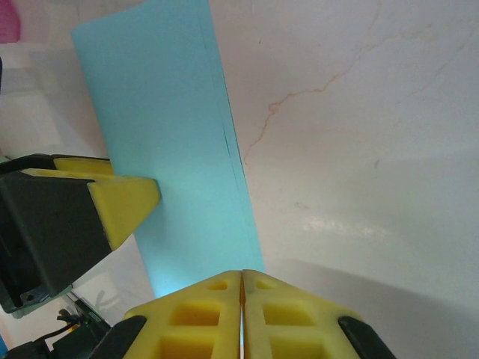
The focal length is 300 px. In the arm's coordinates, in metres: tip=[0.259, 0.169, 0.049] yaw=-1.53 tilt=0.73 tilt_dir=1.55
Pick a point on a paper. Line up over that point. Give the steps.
Paper: at (171, 149)
Where the gripper would land: (305, 232)
Offset right in the picture: about -0.083 m
Offset up in the picture: about 0.017 m
Picture right, in the arm's axes = (cos(yaw), sin(yaw)) = (cos(-1.53), sin(-1.53)) = (0.041, -0.999)
Picture up, in the arm's axes = (-sin(yaw), cos(yaw)) = (0.999, 0.041)
Move = offset right * picture right + offset up * picture up = -0.083 * (0.041, -0.999) + 0.017 * (0.999, 0.041) = (0.014, 0.084) m
Goal = tip + move = (0.259, 0.169) + (0.014, 0.084) = (0.273, 0.253) m
Distance to move = sqrt(0.014^2 + 0.084^2) = 0.085 m
Lined up already (within 0.02 m)? 0.085 >= 0.02, so no
